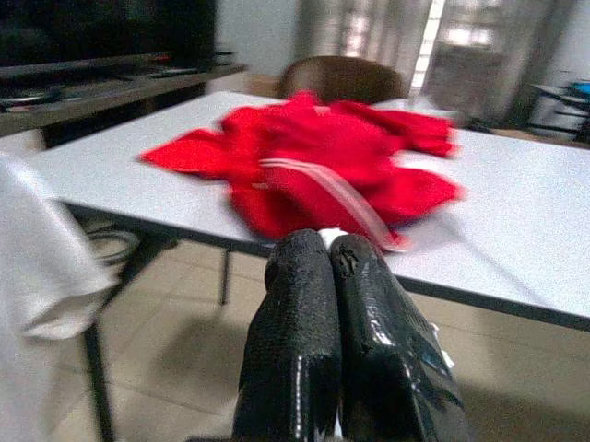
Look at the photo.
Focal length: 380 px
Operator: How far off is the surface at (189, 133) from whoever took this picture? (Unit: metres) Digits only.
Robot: 0.562
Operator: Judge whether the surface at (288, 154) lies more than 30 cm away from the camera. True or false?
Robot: true
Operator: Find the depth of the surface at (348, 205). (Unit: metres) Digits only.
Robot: 0.322
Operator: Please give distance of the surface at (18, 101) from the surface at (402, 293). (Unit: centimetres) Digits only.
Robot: 121.3
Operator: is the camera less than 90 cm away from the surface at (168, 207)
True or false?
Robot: true
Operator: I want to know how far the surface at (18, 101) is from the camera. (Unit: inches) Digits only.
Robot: 38.5
